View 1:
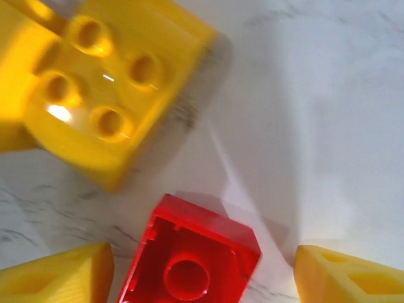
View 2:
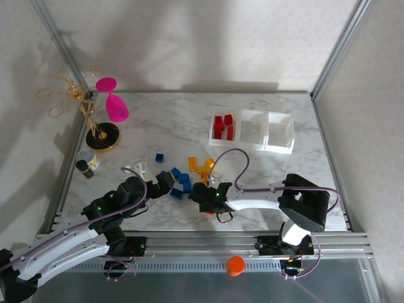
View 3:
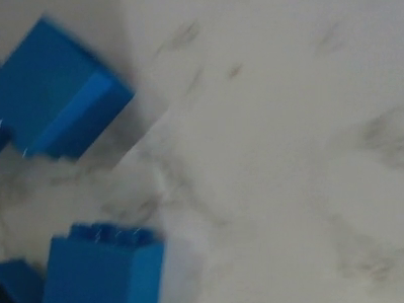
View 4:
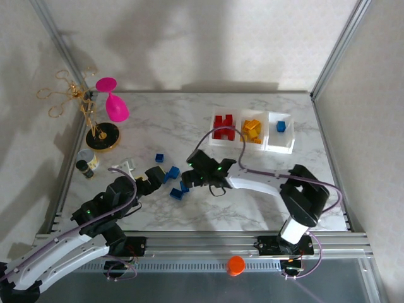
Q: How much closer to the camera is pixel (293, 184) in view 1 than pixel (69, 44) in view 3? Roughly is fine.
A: 2 inches
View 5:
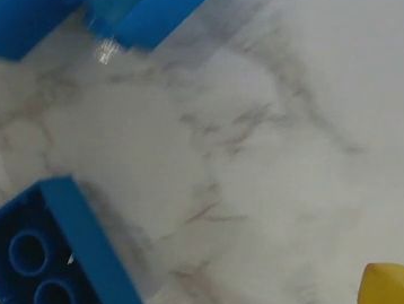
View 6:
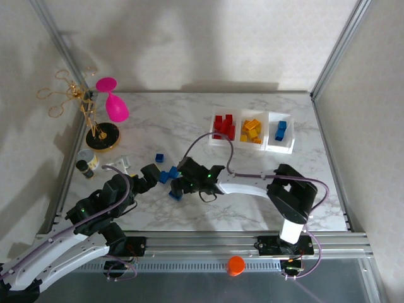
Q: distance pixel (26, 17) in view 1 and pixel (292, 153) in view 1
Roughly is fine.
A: ~3 inches
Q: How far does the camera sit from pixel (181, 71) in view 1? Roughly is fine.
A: ~3 inches
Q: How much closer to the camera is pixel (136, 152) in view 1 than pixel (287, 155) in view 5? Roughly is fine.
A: 2 inches
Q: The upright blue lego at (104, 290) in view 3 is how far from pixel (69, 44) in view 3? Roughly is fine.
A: ~3 inches
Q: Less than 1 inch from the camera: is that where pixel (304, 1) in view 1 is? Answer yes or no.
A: No
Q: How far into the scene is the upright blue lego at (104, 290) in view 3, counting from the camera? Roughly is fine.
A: ~5 inches
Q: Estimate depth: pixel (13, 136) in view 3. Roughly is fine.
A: ~6 inches
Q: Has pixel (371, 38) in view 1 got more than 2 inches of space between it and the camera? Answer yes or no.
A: Yes
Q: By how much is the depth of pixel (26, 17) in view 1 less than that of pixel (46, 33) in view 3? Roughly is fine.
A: 3 inches
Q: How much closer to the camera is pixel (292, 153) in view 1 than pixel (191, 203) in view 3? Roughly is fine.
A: 3 inches
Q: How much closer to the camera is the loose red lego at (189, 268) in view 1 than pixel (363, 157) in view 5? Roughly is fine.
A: 2 inches
